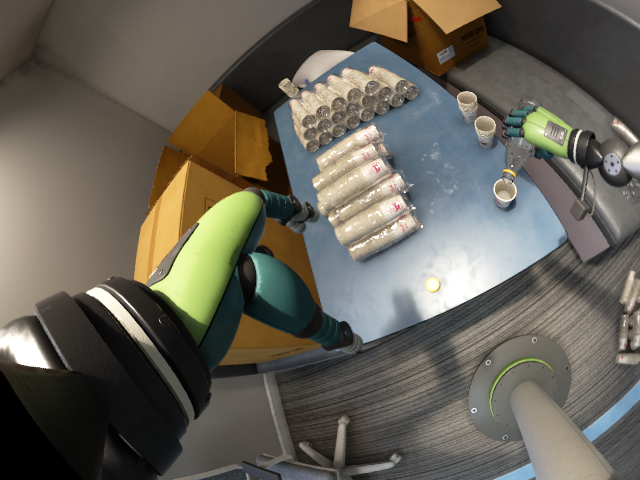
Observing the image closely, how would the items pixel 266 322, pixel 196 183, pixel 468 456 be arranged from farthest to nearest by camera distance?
pixel 468 456 → pixel 196 183 → pixel 266 322

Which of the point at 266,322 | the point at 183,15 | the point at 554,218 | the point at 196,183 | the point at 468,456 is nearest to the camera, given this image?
the point at 266,322

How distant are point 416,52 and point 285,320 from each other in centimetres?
138.3

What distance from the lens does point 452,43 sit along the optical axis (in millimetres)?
773

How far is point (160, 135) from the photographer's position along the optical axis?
63.96 inches

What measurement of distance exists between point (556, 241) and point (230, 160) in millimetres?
1517

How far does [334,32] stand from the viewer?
131.7 cm

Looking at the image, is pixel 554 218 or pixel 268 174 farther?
pixel 268 174

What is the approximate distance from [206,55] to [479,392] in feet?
8.73

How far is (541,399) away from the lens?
1.384ft

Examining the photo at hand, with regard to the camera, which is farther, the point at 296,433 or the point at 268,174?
the point at 296,433

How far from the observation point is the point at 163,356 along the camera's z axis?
2.01 inches

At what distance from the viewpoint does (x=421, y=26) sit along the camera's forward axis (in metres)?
0.69

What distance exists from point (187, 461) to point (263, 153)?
61.25 inches

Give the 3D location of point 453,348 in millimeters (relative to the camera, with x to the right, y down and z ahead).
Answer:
(649, 527, 978)

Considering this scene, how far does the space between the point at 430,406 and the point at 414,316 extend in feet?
2.92

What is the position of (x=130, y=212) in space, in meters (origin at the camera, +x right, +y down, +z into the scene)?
(-1.164, -0.169, 1.172)

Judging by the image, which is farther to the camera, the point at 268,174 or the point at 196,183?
the point at 268,174

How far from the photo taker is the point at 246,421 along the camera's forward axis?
3.732 feet

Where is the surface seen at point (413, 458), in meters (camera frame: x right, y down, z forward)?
(0.497, 1.162, 0.853)

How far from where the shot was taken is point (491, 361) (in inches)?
32.13

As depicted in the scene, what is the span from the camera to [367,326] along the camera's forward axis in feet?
1.72

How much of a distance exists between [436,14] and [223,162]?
1356 mm
